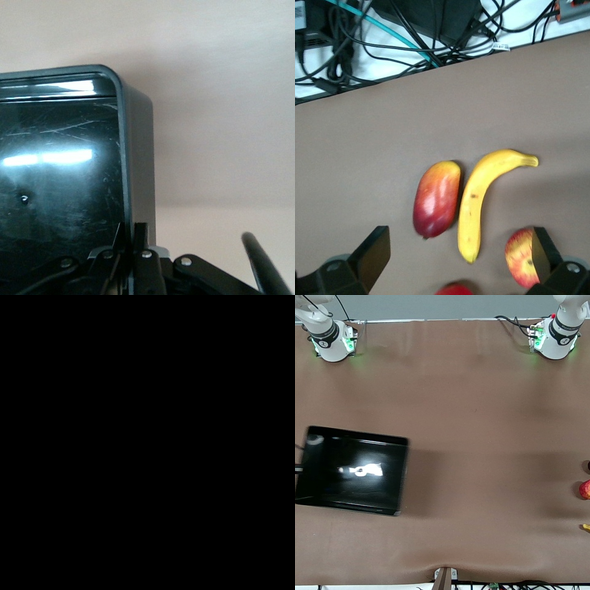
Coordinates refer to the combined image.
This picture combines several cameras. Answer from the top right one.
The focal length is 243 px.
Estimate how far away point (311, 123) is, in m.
0.44
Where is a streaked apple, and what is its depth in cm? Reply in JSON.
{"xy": [523, 258], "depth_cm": 31.9}
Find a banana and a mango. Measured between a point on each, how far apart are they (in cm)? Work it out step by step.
Banana: at (480, 202), depth ≈ 35.9 cm
Mango: at (437, 198), depth ≈ 35.0 cm
Offset in the image plane ≈ 6.3 cm
Depth offset = 35.9 − 35.0 = 0.9 cm
Straight-line distance = √(offset in the image plane² + depth offset²) = √(6.3² + 0.9²) = 6.4 cm
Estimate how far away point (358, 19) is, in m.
0.44
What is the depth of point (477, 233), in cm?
35.7
